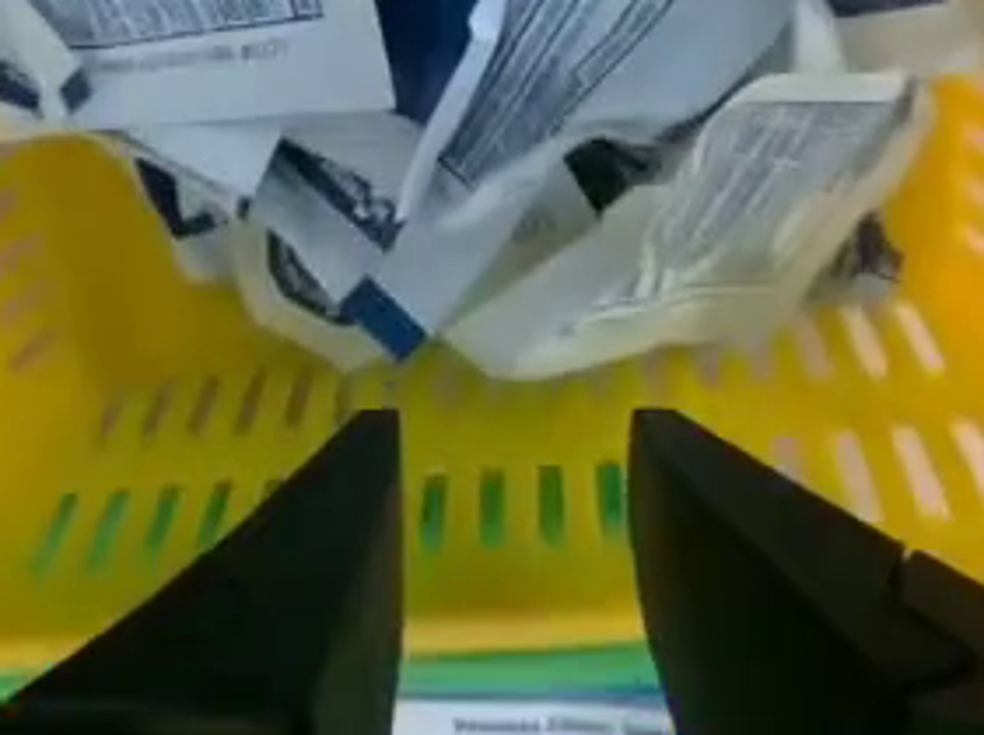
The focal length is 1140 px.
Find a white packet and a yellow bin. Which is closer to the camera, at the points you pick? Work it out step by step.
White packet: at (691, 271), depth ≈ 13.3 cm
Yellow bin: at (22, 407), depth ≈ 15.7 cm
Depths: 13.3 < 15.7
Closer: white packet
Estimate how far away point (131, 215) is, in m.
0.170
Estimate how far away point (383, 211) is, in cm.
11.1
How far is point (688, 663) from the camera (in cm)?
9.6
